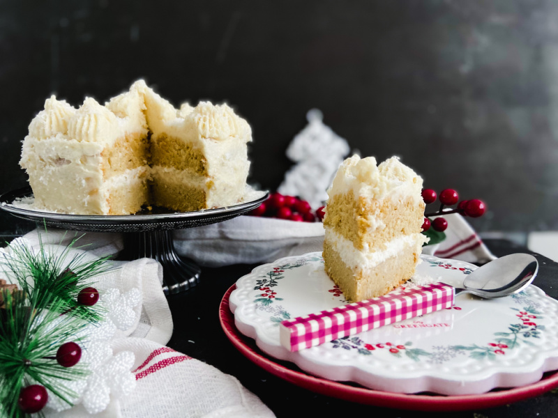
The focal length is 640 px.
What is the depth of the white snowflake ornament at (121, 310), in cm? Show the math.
Edges: (131, 288), (131, 332)
True span ≈ 2.7 cm
Apparent span = 332 - 288 = 44 px
Depth = focal length · true span / apparent span = 640 · 2.7 / 44 = 39.3 cm
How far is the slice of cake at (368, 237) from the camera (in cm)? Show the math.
Edges: (356, 154), (356, 302)
True span ≈ 9.7 cm
Apparent span = 302 - 154 = 148 px
Depth = focal length · true span / apparent span = 640 · 9.7 / 148 = 41.9 cm
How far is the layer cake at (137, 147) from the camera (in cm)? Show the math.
Edges: (21, 151), (251, 139)
True span ≈ 19.0 cm
Apparent span = √((251 - 21)² + (151 - 139)²) = 230 px
Depth = focal length · true span / apparent span = 640 · 19.0 / 230 = 52.9 cm
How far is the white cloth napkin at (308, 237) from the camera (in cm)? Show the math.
Edges: (174, 242), (481, 237)
True span ≈ 26.8 cm
Apparent span = √((481 - 174)² + (242 - 237)²) = 307 px
Depth = focal length · true span / apparent span = 640 · 26.8 / 307 = 55.9 cm
